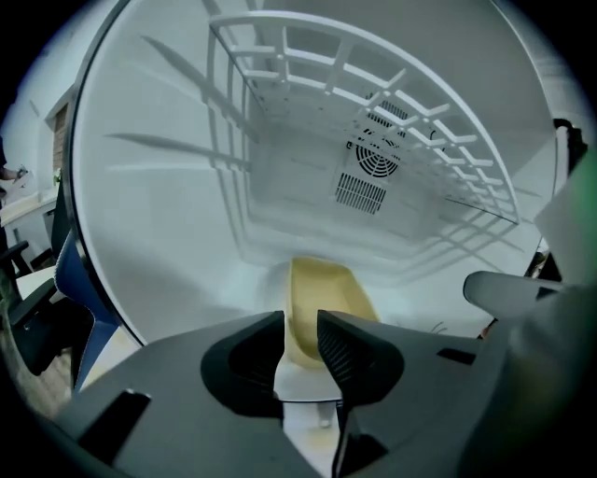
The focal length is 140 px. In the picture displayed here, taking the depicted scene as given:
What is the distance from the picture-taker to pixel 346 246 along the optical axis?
0.276 meters

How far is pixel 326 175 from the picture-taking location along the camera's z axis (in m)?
0.216

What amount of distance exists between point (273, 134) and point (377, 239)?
27.0cm

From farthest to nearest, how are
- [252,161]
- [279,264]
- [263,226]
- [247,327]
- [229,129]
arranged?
[279,264] > [263,226] > [252,161] > [229,129] > [247,327]

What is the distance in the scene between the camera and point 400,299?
280 millimetres

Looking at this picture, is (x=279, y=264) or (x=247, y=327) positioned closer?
(x=247, y=327)

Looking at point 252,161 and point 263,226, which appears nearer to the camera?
point 252,161

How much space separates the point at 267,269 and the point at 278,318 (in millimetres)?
198

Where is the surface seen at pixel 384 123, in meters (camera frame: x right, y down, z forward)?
(0.144, -0.198, 0.176)

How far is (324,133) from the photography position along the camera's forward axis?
18.7cm

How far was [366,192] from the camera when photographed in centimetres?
23.0

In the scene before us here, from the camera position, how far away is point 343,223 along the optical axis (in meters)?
0.255

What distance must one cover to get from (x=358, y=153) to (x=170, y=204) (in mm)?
244

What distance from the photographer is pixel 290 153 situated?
0.198m

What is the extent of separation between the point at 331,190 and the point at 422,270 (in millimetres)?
257

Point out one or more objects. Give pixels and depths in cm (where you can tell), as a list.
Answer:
- round fan vent (373, 160): 19.5 cm
- pale yellow container (322, 290)

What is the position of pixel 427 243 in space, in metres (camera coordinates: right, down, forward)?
(0.276, 0.006, 0.243)

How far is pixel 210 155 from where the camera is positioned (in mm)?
87
